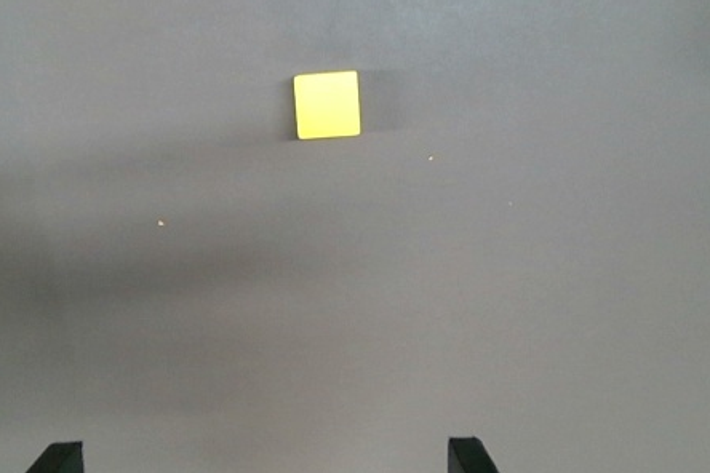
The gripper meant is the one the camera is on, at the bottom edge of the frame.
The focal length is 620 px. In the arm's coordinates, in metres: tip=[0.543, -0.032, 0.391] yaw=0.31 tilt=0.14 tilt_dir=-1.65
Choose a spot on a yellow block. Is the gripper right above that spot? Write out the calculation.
Yellow block: at (327, 96)
Spot straight below the gripper: (315, 184)
Error right in the picture ≈ 0.011 m
Error up in the picture ≈ 0.077 m
Picture right, in the arm's axes = (cos(yaw), sin(yaw)) = (cos(0.31), sin(0.31)) = (0.952, 0.305)
Picture up, in the arm's axes = (-sin(yaw), cos(yaw)) = (-0.305, 0.952)
Move = error right × picture right + error up × picture up = 0.011 × (0.952, 0.305) + 0.077 × (-0.305, 0.952) = (-0.013, 0.077) m
Target = tip + move = (0.543, -0.032) + (-0.013, 0.077) = (0.530, 0.045) m
Length of the move = √((-0.013)² + 0.077²) = 0.078 m
Lined up (within 0.02 m)? 0.078 ≥ 0.02, so no
